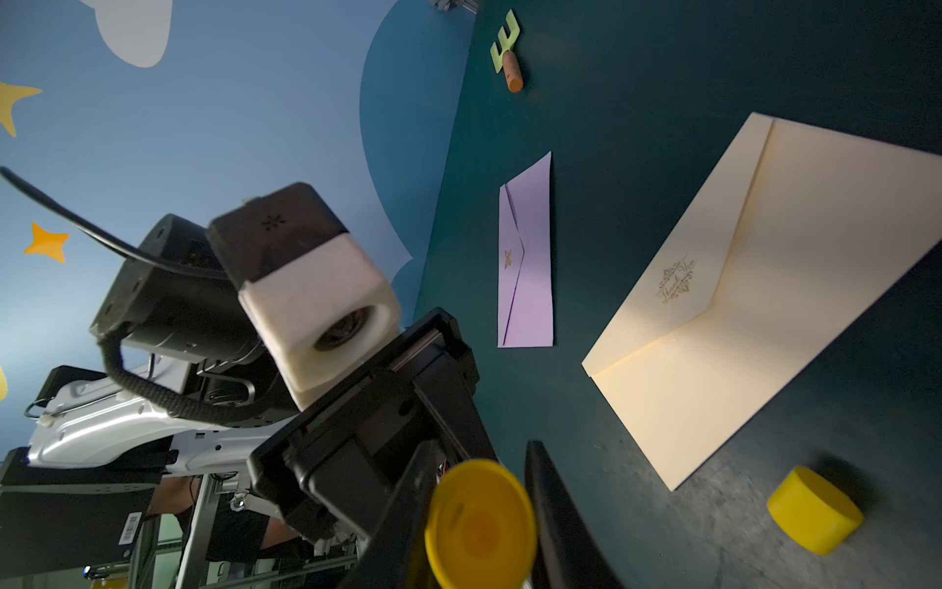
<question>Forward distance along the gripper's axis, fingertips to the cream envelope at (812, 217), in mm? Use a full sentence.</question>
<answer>The forward offset of the cream envelope at (812, 217) from the gripper's fingertips along the tool axis is 119 millimeters.</answer>
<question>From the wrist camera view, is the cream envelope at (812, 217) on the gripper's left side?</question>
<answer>no</answer>
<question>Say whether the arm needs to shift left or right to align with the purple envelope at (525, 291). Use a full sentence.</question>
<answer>With the gripper as reference, the purple envelope at (525, 291) sits to the right.</answer>
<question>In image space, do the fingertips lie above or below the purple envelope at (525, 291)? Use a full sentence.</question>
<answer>The fingertips appear below the purple envelope at (525, 291) in the shot.</answer>
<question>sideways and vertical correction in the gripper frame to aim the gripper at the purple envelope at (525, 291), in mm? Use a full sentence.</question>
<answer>To line the gripper up with the purple envelope at (525, 291) in its own frame, it should move 60 millimeters right and 111 millimeters down.</answer>
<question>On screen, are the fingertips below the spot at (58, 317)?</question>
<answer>Yes.</answer>
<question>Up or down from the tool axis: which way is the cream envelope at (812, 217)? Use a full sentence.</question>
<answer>For pointing at the cream envelope at (812, 217), the required vertical shift in the tool frame is up.</answer>
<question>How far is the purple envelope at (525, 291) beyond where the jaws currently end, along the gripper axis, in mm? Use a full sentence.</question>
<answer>The approach depth from the fingertips to the purple envelope at (525, 291) is about 296 millimeters.</answer>
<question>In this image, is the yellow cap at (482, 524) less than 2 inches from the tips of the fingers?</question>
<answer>yes</answer>
